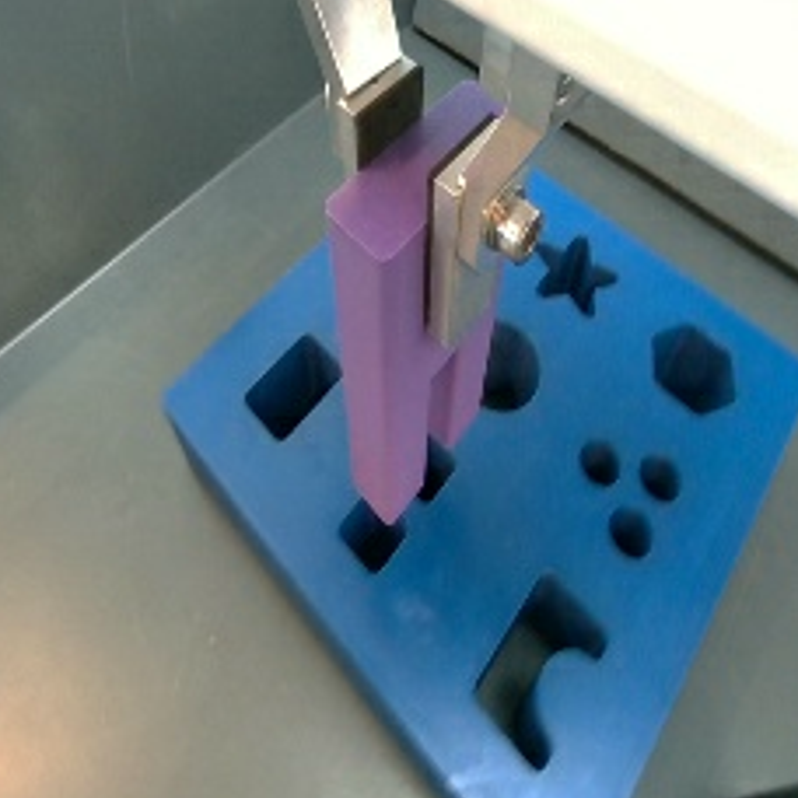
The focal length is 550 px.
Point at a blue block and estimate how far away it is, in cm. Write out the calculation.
Position in the image: (610, 530)
Endpoints: (340, 656), (713, 301)
Apparent span = sqrt((713 - 340)^2 + (656 - 301)^2) = 515 px
True span: about 23.0 cm
Distance = focal length * true span / apparent span = 550 * 23.0 / 515 = 24.6 cm
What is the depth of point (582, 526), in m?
0.230
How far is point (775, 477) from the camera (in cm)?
29.4
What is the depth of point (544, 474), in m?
0.241
